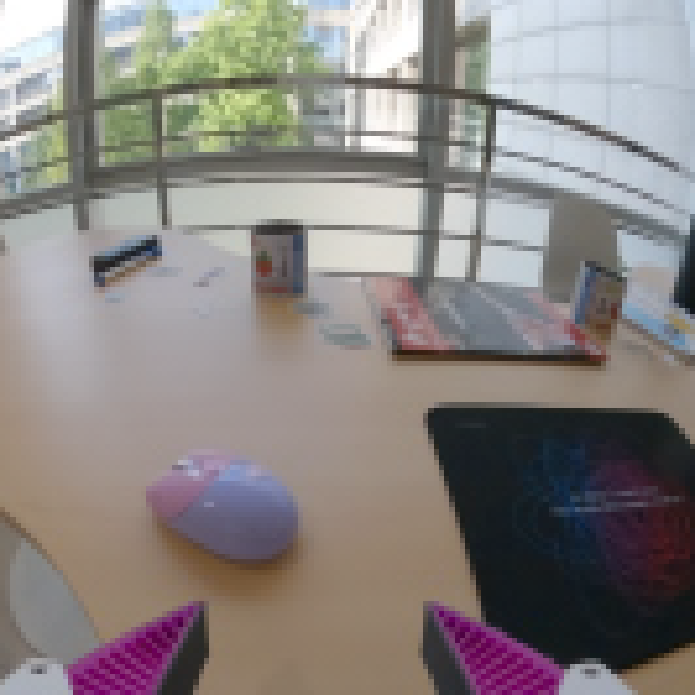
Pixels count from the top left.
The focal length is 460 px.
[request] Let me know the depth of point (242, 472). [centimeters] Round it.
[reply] 26
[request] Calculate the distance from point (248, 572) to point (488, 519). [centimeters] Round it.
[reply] 16
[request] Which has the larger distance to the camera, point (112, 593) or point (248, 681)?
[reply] point (112, 593)
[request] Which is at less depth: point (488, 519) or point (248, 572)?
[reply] point (248, 572)
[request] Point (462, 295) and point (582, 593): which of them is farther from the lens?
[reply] point (462, 295)
